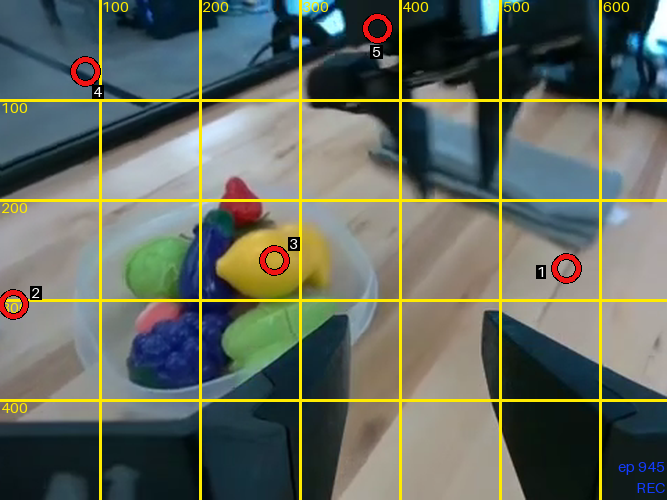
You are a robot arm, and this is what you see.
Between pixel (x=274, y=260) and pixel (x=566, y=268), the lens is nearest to pixel (x=274, y=260).
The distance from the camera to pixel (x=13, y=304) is 13 in.
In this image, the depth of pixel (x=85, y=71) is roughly 117 in.
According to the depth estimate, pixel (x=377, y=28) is 10 in from the camera.
